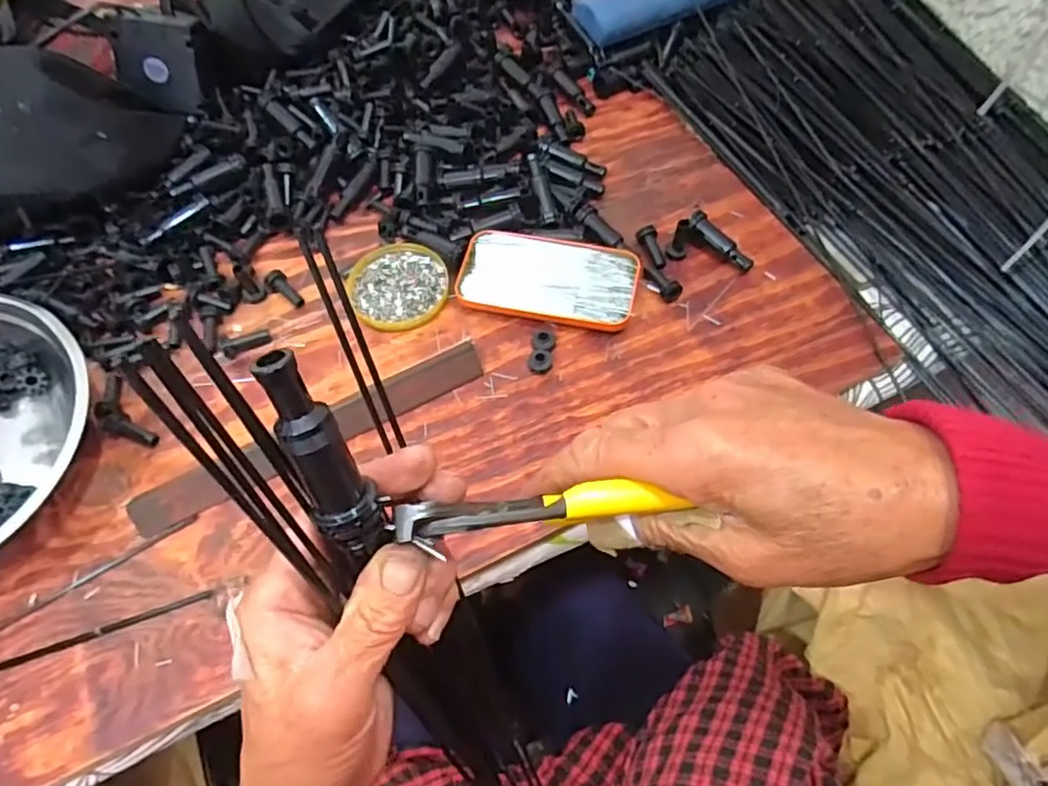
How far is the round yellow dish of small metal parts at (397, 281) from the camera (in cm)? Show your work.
Edge pixels: (345, 287), (450, 287)
Real size ≈ 8.9 cm
Size in pixels = 450 - 345 = 105 px
Focal length ≈ 640 px
Distance from the camera = focal length × real size / size in pixels = 640 × 8.9 / 105 = 54.2 cm
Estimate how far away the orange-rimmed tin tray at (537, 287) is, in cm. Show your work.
Edge pixels: (461, 265), (636, 294)
Real size ≈ 14.6 cm
Size in pixels = √((636 - 461)² + (294 - 265)²) = 177 px
Distance from the camera = focal length × real size / size in pixels = 640 × 14.6 / 177 = 52.8 cm
